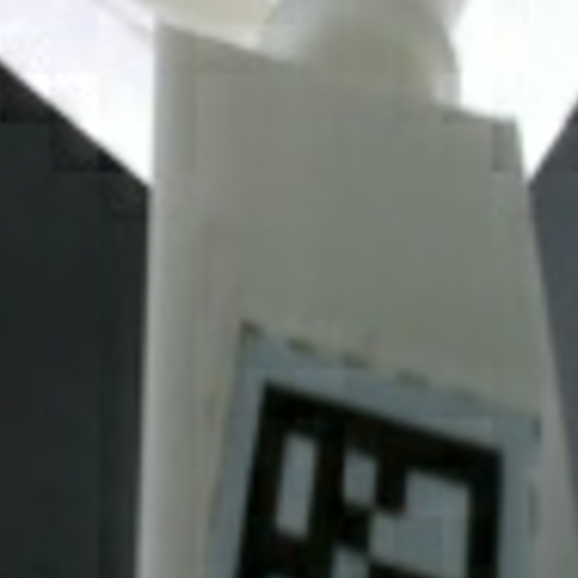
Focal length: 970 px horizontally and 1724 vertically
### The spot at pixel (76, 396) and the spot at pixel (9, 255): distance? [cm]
3.4 cm

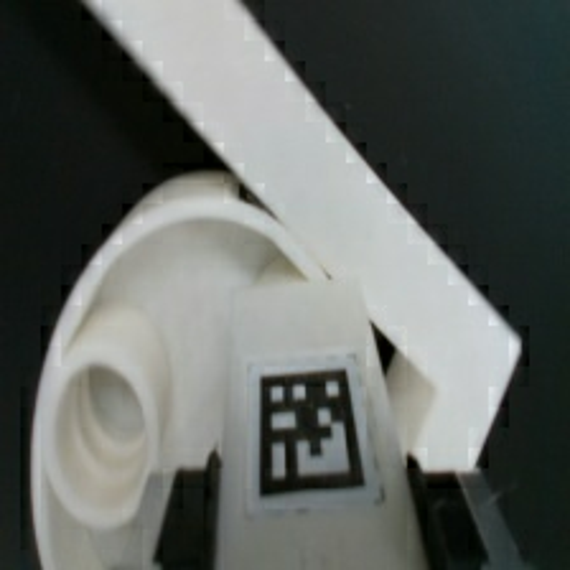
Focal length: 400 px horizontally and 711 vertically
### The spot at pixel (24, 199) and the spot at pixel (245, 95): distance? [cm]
8.2 cm

